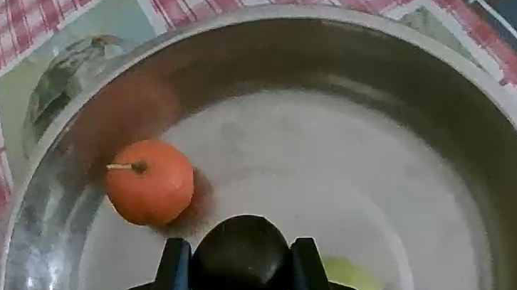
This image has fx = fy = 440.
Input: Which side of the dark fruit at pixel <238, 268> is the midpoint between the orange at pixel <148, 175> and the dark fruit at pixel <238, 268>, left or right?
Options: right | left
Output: left
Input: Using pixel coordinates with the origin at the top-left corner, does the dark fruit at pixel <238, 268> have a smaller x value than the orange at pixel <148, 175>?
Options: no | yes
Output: no
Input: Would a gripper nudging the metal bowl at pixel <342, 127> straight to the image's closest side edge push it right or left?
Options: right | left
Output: right
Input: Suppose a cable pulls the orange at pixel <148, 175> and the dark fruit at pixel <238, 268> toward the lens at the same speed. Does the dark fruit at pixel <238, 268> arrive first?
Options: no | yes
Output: yes
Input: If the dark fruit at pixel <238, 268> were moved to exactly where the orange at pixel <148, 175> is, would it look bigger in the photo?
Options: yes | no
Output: no
